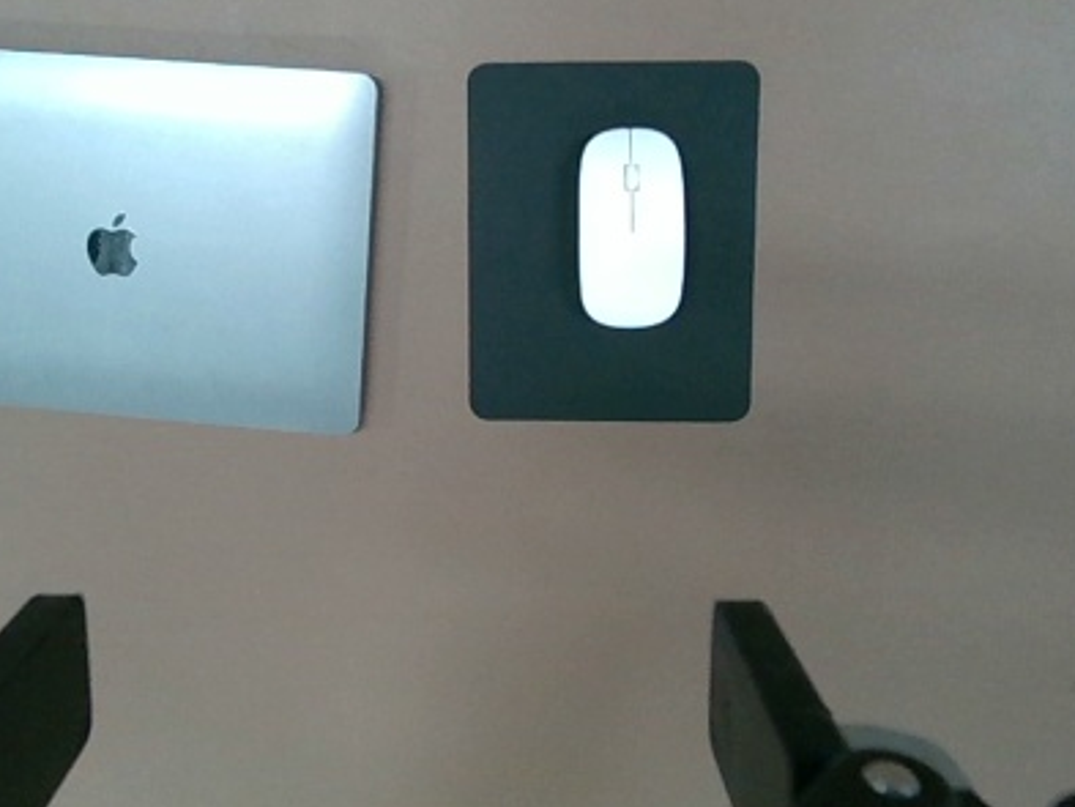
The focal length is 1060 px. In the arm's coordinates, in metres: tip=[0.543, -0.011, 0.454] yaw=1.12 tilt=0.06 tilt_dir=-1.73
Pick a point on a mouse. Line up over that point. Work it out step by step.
Mouse: at (630, 168)
Going straight down, the gripper lands at: (491, 279)
Error right in the image ≈ 0.078 m
Error up in the image ≈ 0.064 m
Image right, in the arm's axes = (cos(yaw), sin(yaw)) = (cos(1.12), sin(1.12)) = (0.436, 0.900)
Image up, in the arm's axes = (-sin(yaw), cos(yaw)) = (-0.900, 0.436)
Move = error right · image right + error up · image up = 0.078 · (0.436, 0.900) + 0.064 · (-0.900, 0.436) = (-0.024, 0.098) m
Target = tip + move = (0.543, -0.011) + (-0.024, 0.098) = (0.519, 0.087) m
Length of the move = √((-0.024)² + 0.098²) = 0.101 m
Already lined up (within 0.02 m)? 0.101 ≥ 0.02, so no
